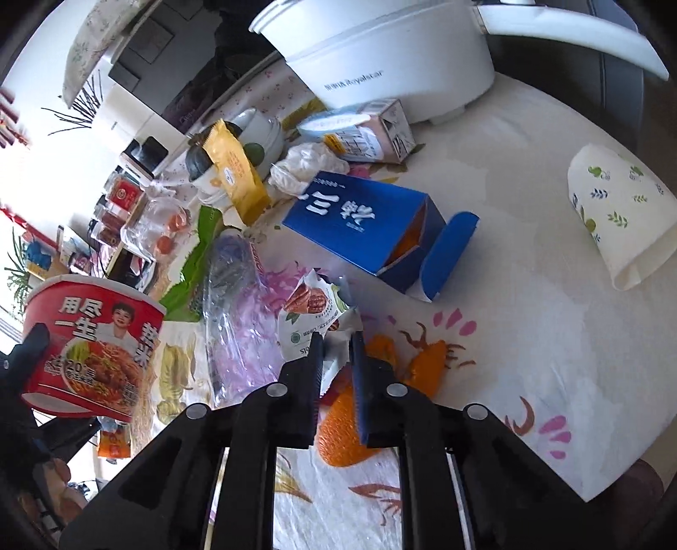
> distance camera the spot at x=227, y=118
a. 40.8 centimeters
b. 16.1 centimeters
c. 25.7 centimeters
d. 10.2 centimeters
a
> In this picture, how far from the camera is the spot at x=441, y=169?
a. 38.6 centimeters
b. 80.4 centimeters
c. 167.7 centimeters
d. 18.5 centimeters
d
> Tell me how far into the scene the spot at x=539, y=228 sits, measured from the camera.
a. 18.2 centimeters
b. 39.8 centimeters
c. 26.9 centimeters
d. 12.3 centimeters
d
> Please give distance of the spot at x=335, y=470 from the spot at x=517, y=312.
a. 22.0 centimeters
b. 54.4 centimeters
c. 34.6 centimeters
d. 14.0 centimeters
d
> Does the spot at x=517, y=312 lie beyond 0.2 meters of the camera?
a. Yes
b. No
b
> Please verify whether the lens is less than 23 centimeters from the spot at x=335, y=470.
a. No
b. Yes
b
